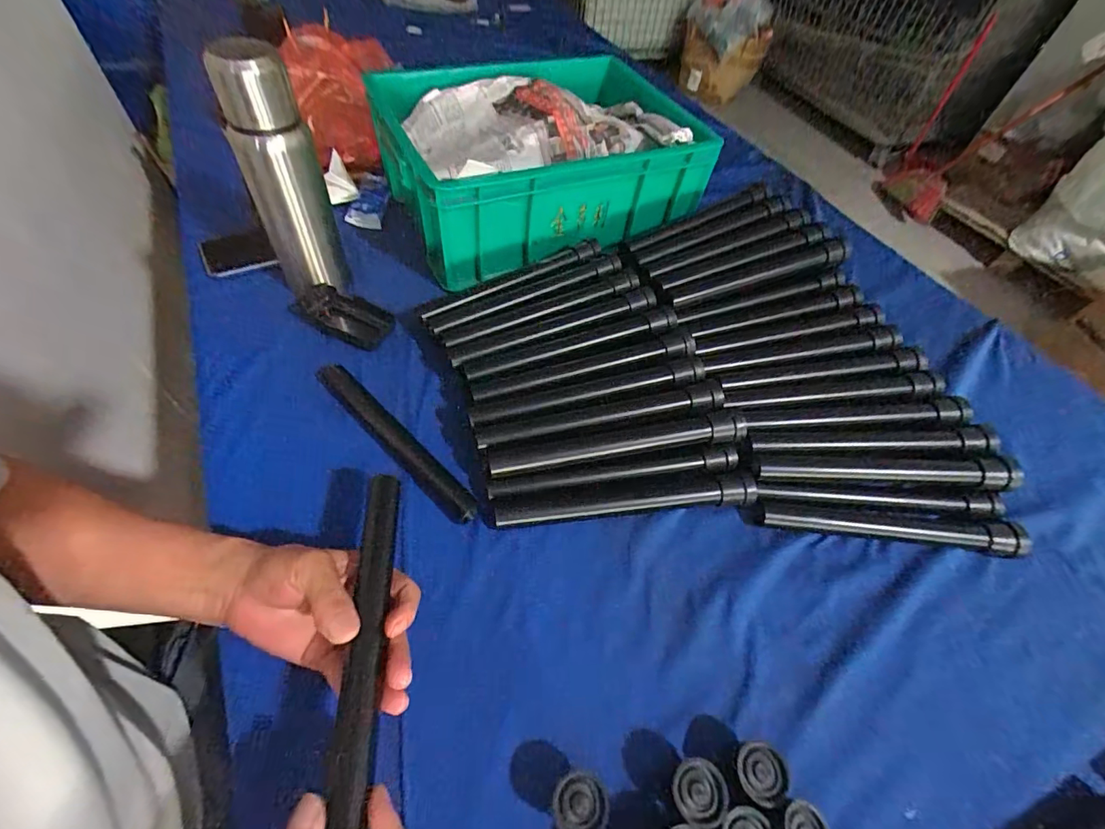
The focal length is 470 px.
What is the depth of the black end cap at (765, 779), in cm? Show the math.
Opposite edges: (762, 741), (762, 807)
Real size ≈ 4.6 cm
Size in pixels = 807 − 741 = 66 px
Distance from the camera = focal length × real size / size in pixels = 470 × 4.6 / 66 = 32.8 cm
